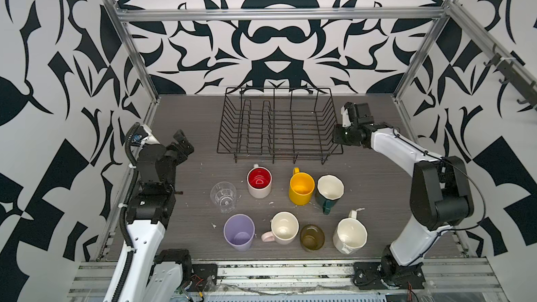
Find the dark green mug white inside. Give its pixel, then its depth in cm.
(331, 187), 85.4 cm
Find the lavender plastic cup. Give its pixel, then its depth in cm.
(239, 232), 83.4 cm
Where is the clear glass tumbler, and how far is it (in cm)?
(223, 195), 91.0 cm
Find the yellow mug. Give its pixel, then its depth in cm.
(301, 186), 91.4 cm
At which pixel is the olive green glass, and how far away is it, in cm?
(312, 237), 82.3 cm
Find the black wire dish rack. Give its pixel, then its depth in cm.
(273, 122), 110.3 cm
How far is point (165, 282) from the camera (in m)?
0.578
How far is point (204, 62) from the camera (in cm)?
114.2
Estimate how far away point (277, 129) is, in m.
1.079
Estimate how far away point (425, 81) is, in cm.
108.0
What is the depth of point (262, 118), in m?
1.080
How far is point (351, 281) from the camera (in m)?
0.747
